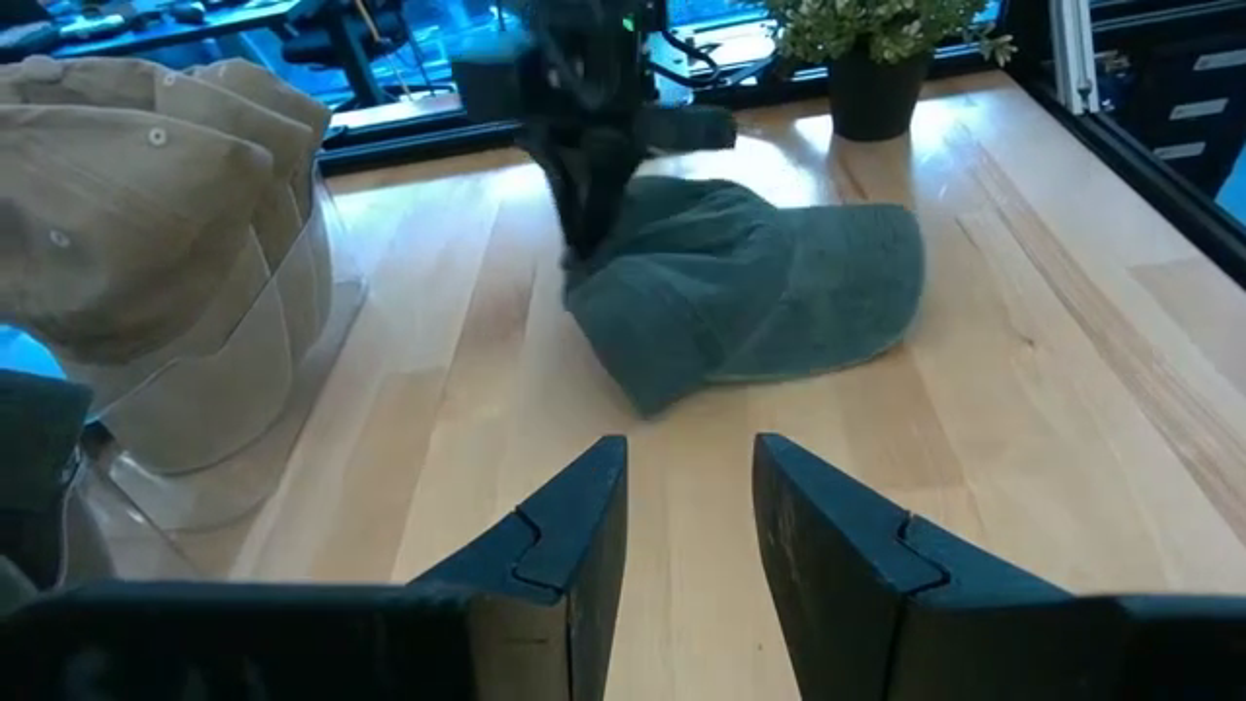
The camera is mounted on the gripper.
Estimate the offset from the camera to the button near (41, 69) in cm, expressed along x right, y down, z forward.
-32.3, -15.9, 34.5
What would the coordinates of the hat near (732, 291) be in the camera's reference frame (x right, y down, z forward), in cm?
5.8, -3.7, 35.1
